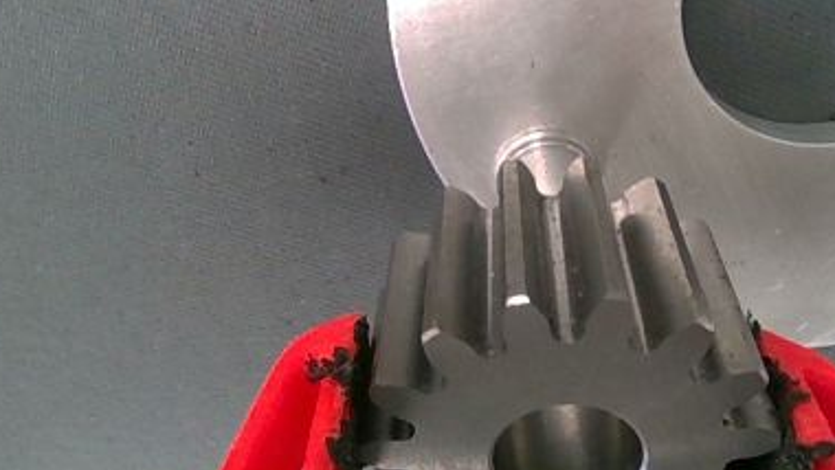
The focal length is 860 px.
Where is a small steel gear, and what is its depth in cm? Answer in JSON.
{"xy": [570, 381], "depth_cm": 8.0}
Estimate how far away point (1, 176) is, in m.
0.148
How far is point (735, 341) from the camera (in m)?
0.082
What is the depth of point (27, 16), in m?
0.134
